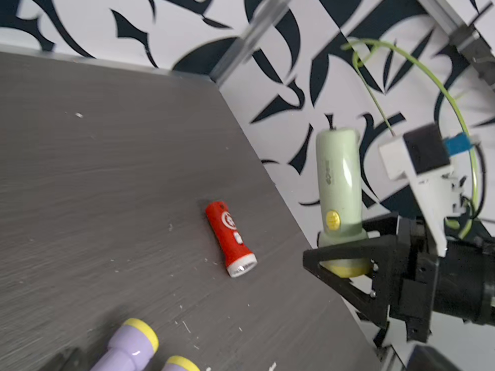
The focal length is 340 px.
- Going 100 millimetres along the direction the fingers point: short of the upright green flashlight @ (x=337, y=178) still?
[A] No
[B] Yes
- B
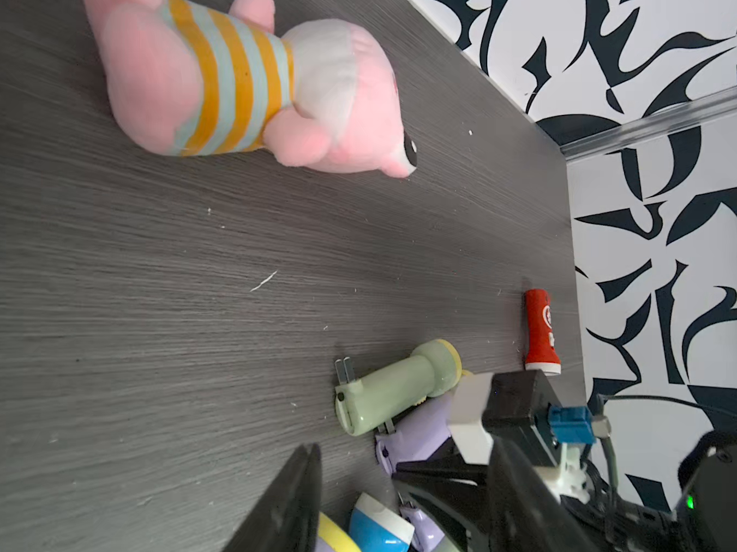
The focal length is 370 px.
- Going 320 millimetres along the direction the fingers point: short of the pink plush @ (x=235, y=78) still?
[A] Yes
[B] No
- B
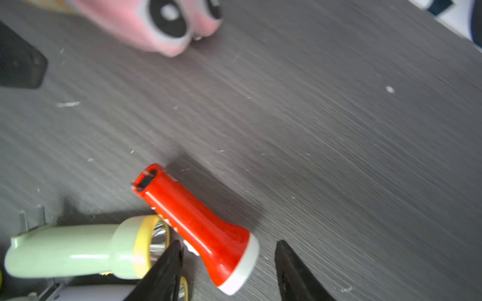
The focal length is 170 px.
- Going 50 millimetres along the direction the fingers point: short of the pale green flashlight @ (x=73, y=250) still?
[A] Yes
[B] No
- B
